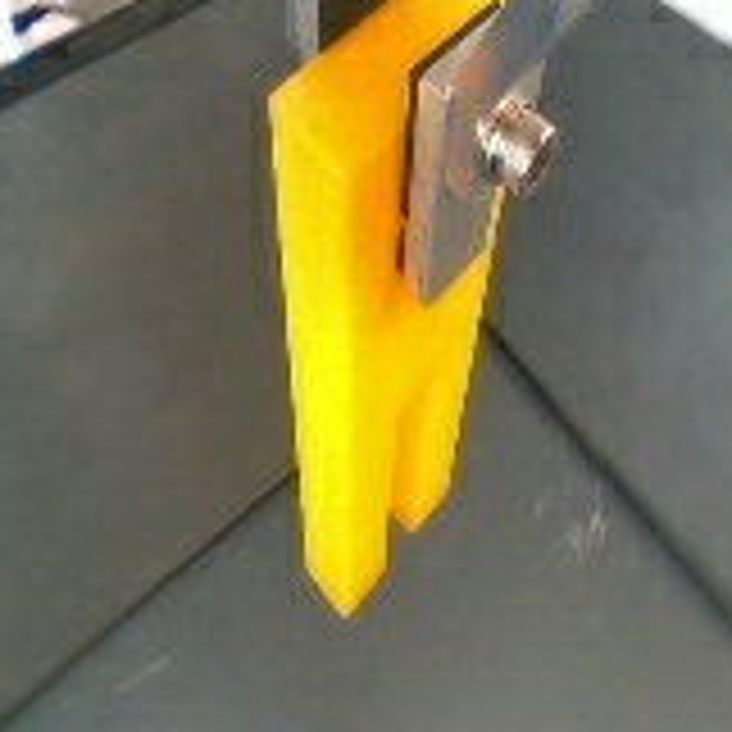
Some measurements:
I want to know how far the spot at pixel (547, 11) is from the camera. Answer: Around 10.4cm
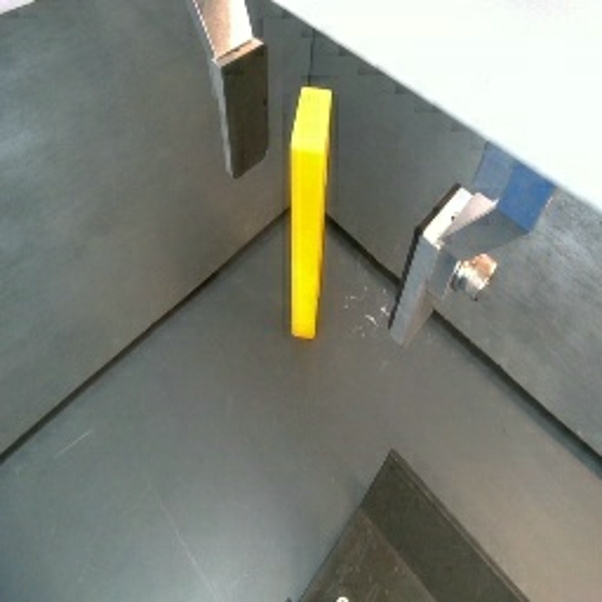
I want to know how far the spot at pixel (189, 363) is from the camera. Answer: Around 32.2cm
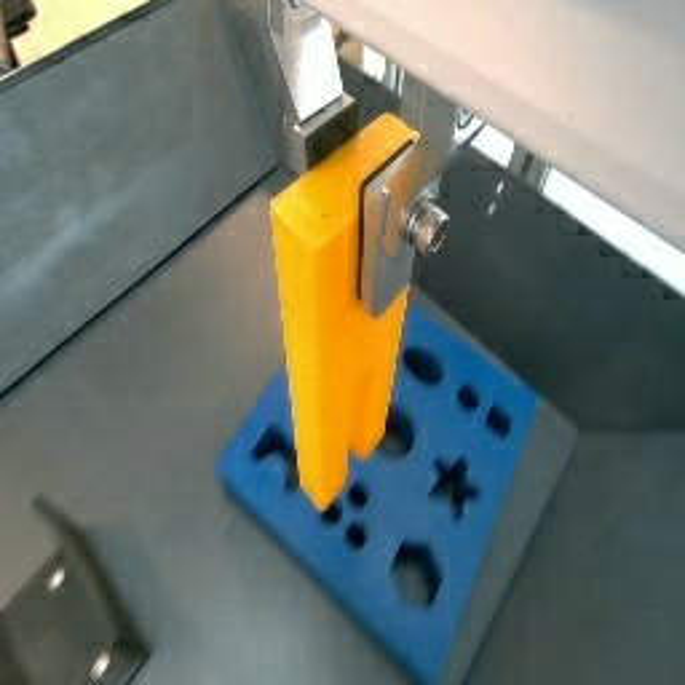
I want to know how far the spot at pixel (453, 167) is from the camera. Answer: Around 44.8cm
